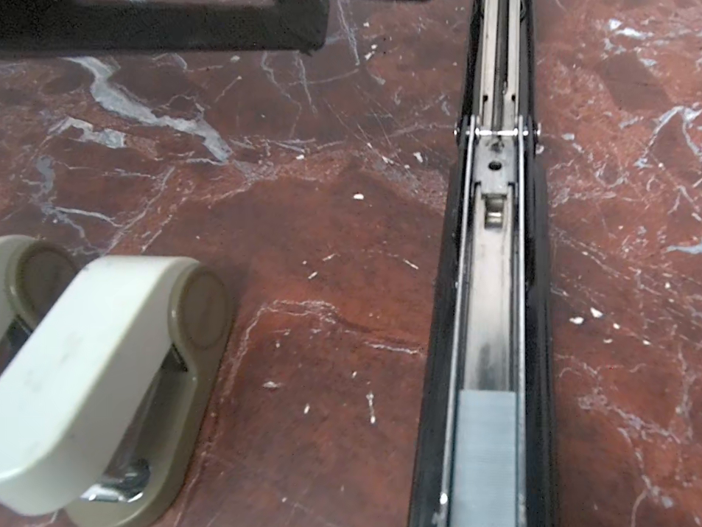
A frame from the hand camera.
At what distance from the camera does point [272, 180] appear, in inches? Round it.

8

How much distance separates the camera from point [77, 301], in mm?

139

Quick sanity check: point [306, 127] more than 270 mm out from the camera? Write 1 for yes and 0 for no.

0

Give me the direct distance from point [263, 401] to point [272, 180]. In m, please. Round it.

0.08

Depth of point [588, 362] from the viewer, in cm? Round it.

13

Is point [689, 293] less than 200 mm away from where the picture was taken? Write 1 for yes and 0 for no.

1

